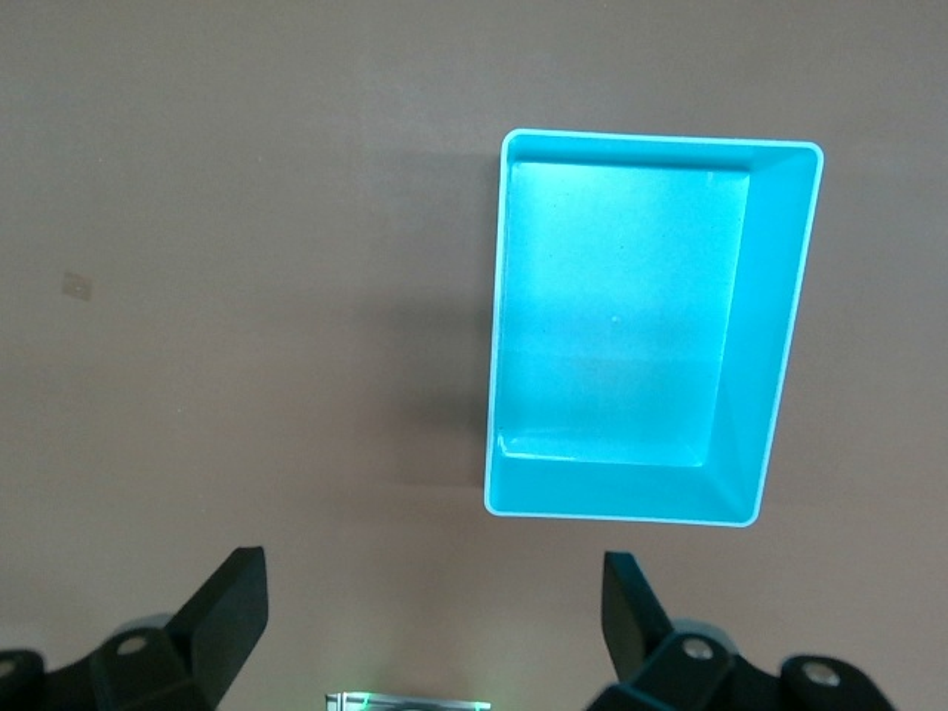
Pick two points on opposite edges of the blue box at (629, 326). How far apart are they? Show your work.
Physical span ≈ 25.9 cm
Edge pixels: (494, 320), (790, 335)
Span in pixels = √((790 − 494)² + (335 − 320)²) = 296 px
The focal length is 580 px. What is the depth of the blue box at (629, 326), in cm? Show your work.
Depth = focal length × physical span / span in pixels = 580 × 25.9 / 296 = 50.8 cm
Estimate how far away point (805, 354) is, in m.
0.565
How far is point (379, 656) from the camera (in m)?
0.662
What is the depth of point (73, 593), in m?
0.650
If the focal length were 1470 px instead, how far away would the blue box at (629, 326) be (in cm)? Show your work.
Depth = focal length × physical span / span in pixels = 1470 × 25.9 / 296 = 128.6 cm
